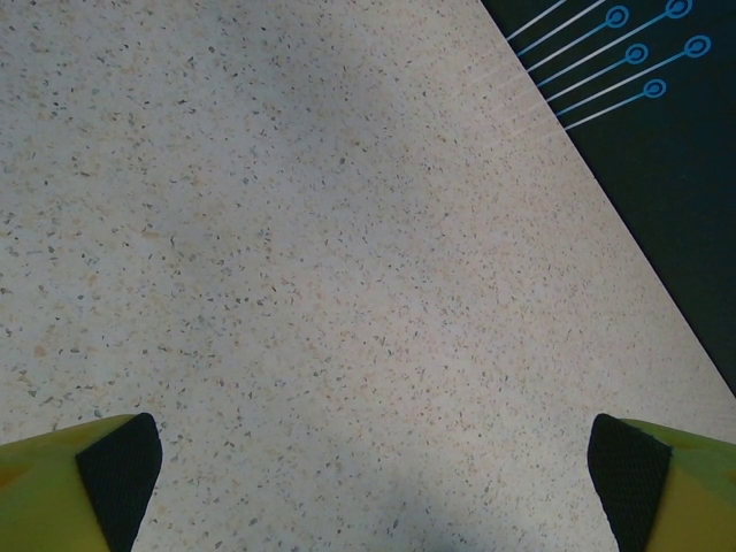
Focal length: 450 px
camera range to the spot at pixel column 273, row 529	23.5 cm.
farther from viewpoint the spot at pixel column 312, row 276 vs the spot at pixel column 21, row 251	The spot at pixel column 312, row 276.
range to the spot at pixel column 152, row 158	22.7 cm.
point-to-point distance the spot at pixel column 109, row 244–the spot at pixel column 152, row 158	5.0 cm.
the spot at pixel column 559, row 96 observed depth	44.6 cm.
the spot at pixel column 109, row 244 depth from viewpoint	21.1 cm.
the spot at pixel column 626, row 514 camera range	8.2 cm.
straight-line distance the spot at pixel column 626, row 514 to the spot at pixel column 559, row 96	45.1 cm.
